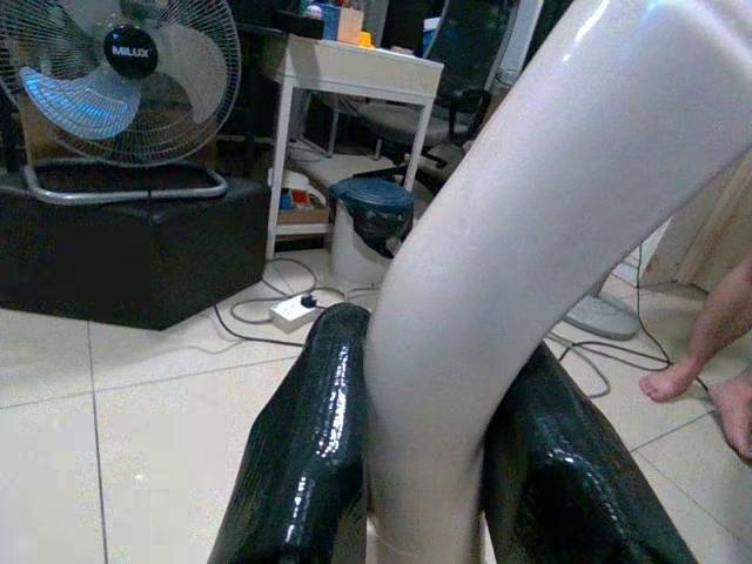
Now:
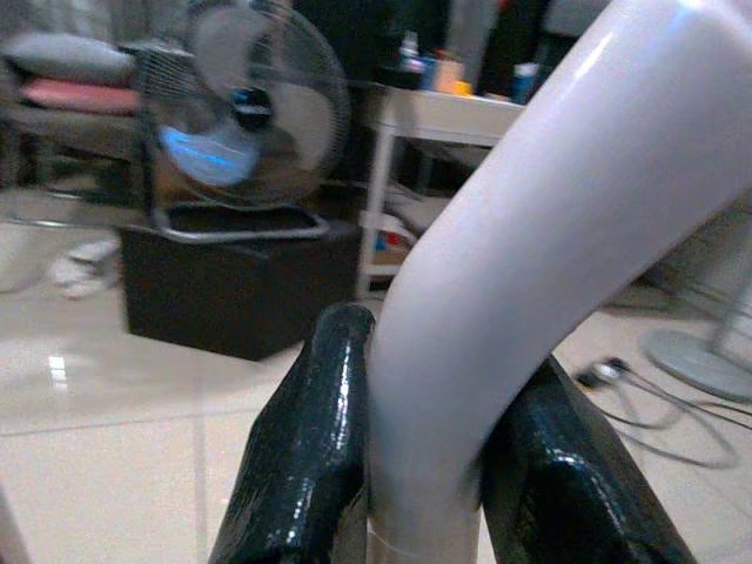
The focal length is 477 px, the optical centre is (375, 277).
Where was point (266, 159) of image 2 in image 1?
[151, 110]
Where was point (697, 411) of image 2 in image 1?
[581, 350]
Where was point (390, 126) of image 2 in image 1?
[292, 77]
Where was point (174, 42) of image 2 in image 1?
out of view
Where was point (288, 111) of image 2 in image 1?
[174, 55]
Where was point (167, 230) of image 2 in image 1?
[40, 191]
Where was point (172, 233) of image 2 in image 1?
[46, 194]
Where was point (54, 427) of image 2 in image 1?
out of view
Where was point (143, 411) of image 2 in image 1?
[26, 393]
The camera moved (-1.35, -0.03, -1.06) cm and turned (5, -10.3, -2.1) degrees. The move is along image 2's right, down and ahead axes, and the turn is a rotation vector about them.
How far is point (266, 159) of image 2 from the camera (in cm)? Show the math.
In image 1: (151, 110)
Lens distortion: small
With the camera's turn undone = (151, 110) rotated by (-5, 10.3, 2.1) degrees = (258, 158)
Parallax in x = 258 - 266 = -8 px, too small to triangulate
Depth ≈ 105.1 cm
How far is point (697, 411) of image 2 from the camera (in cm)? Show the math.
In image 1: (581, 350)
Lens distortion: small
With the camera's turn undone = (581, 350) rotated by (-5, 10.3, 2.1) degrees = (694, 414)
Parallax in x = 694 - 697 = -3 px, too small to triangulate
Depth ≈ 119.0 cm
